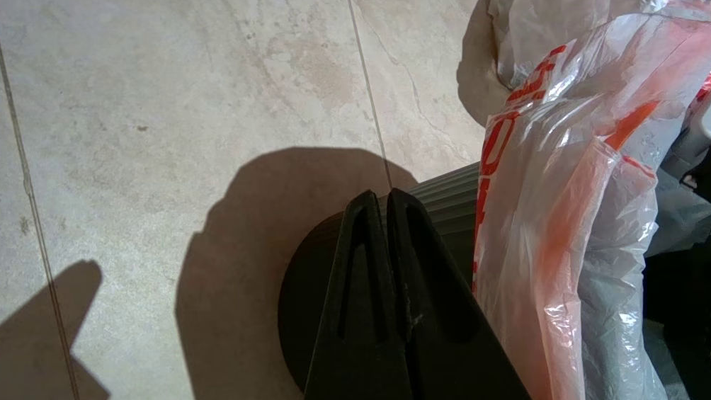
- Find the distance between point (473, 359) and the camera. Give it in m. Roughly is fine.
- around 0.08 meters
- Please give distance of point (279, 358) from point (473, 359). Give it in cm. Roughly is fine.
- around 32 centimeters
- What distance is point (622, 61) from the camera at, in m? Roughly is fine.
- around 0.16 meters
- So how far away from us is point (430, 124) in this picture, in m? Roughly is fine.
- around 0.53 meters
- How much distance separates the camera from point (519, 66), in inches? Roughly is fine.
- around 22 inches
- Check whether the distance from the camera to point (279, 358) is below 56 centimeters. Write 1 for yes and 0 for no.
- 1
